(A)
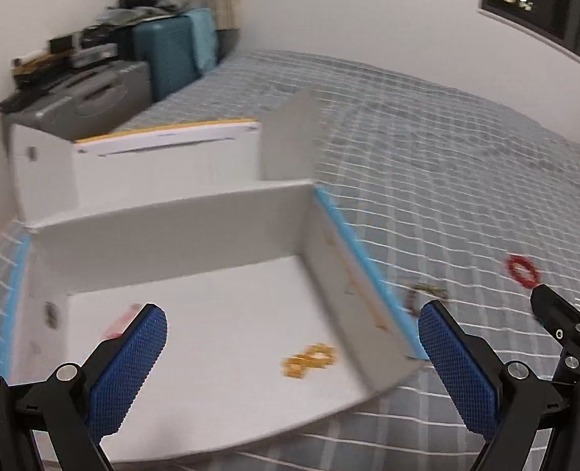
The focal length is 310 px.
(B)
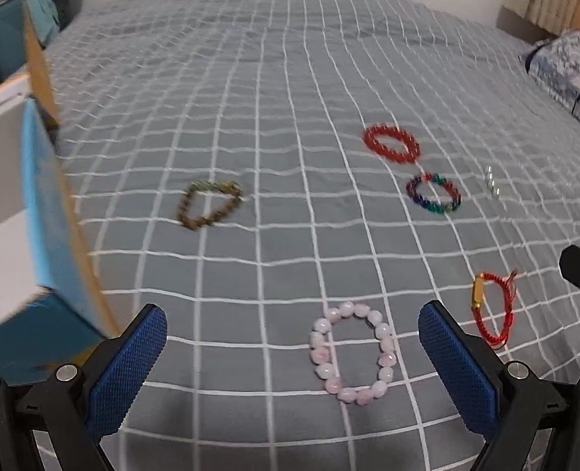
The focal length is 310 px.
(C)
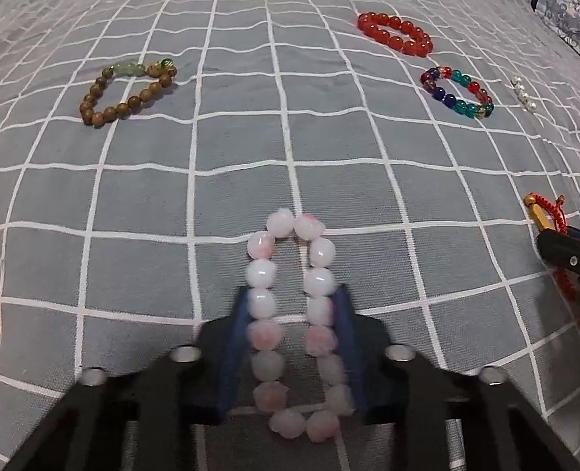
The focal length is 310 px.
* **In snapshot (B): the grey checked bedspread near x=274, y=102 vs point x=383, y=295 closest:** Point x=383, y=295
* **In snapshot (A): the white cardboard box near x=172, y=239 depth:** 33.6 centimetres
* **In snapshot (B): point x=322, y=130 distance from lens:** 37.8 centimetres
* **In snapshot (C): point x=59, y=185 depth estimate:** 12.5 centimetres
